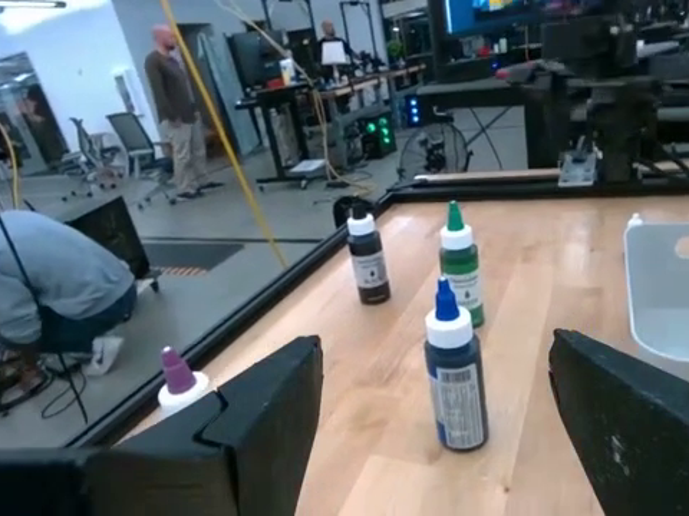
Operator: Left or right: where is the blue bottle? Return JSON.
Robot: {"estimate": "right"}
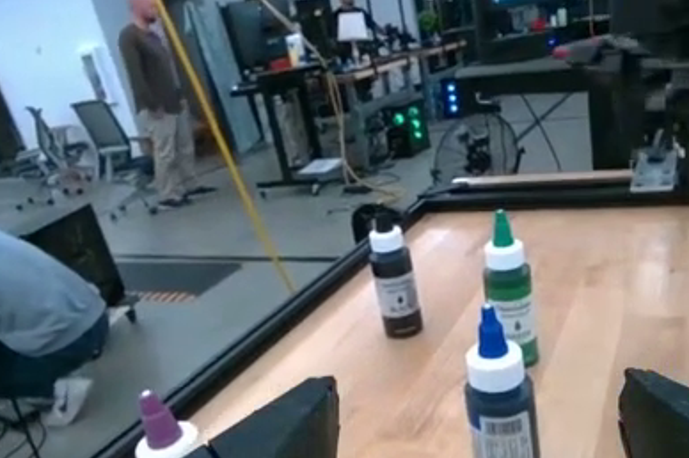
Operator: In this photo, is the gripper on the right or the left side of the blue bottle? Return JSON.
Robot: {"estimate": "left"}
